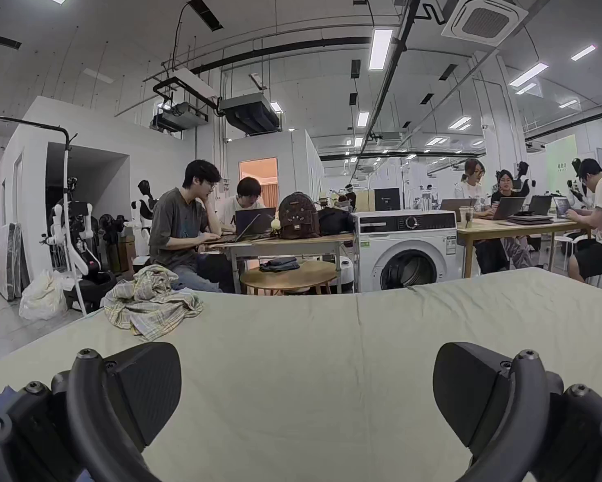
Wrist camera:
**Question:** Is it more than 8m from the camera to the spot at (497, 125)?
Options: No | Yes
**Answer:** No

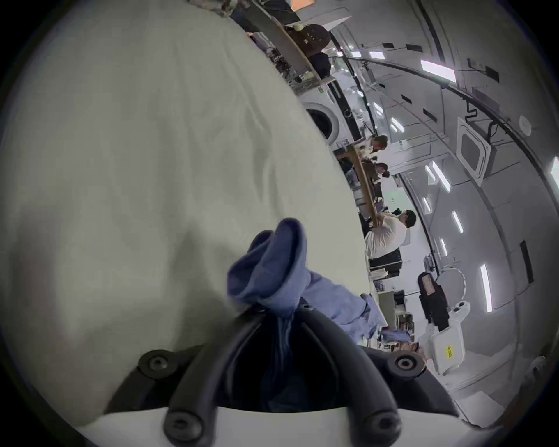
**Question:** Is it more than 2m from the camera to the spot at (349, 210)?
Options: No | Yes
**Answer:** No

